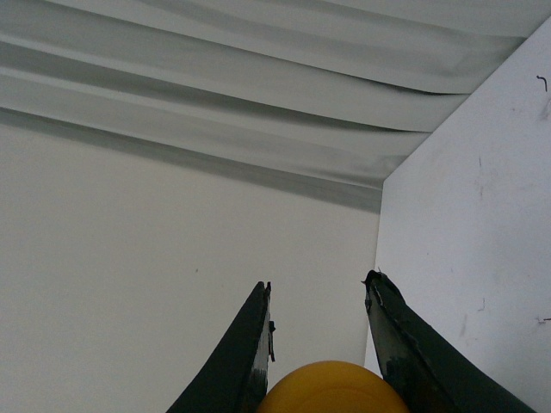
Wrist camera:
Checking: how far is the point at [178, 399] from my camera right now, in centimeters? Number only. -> 6.0
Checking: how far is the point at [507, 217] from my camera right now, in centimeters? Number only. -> 42.2
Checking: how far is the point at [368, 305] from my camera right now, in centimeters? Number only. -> 9.7
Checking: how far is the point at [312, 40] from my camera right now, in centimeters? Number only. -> 46.4
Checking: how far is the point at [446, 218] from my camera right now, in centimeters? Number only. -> 56.0
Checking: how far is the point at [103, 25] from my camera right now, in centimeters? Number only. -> 49.1
